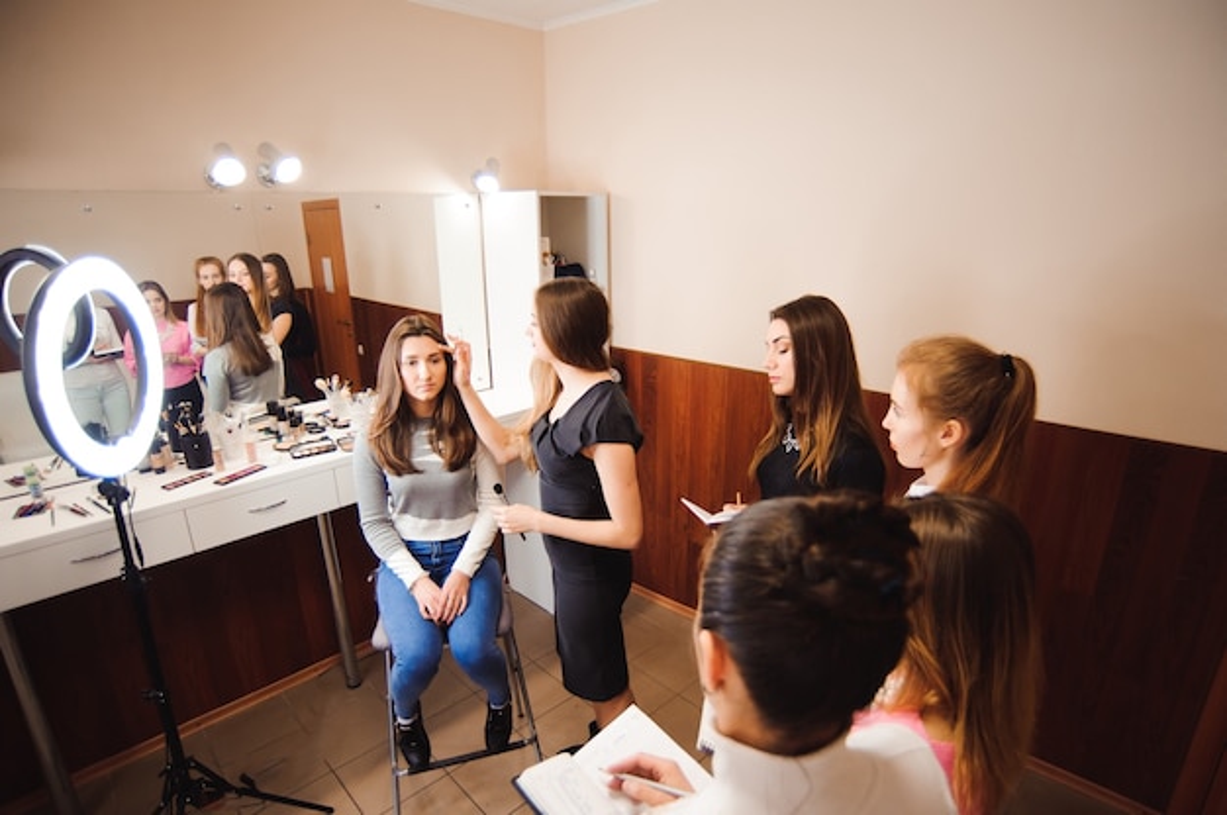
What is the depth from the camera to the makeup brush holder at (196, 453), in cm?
199.5
